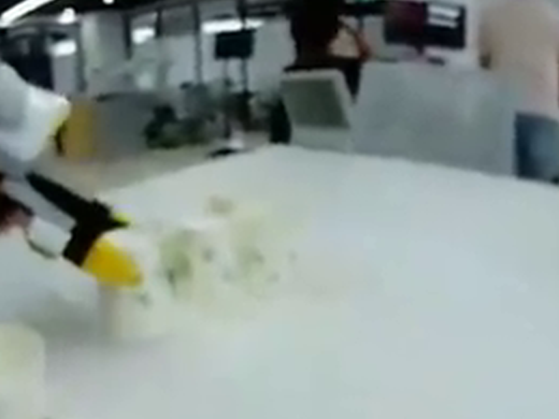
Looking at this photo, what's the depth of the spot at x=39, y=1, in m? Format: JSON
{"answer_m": 4.919}
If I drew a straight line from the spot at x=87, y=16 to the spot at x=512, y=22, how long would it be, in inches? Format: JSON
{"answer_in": 200.6}
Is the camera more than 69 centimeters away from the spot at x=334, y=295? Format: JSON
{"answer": false}
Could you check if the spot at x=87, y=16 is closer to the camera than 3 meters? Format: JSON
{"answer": false}
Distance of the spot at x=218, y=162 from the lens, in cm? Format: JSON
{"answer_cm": 113.9}
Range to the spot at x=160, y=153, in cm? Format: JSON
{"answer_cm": 542.7}
